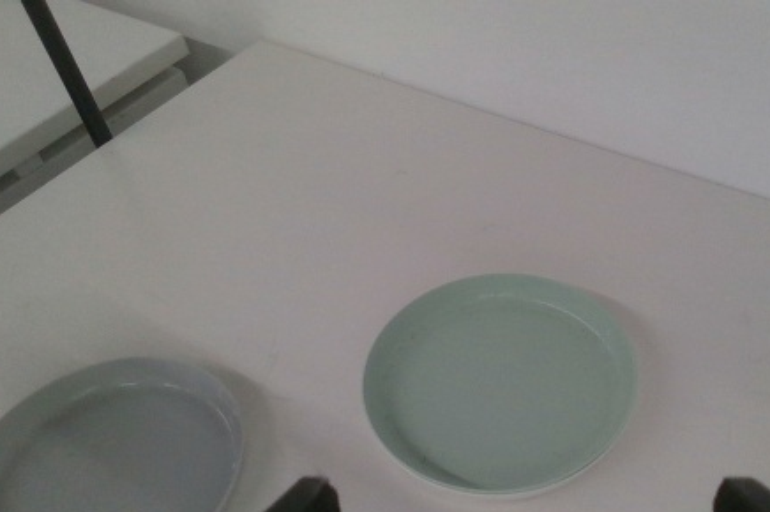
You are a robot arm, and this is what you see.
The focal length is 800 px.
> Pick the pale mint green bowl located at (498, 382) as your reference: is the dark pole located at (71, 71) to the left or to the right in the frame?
left
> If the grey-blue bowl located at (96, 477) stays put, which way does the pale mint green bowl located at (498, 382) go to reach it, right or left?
left
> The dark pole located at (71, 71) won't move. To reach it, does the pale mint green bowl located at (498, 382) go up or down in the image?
up
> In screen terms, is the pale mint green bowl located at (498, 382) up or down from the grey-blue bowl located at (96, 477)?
up
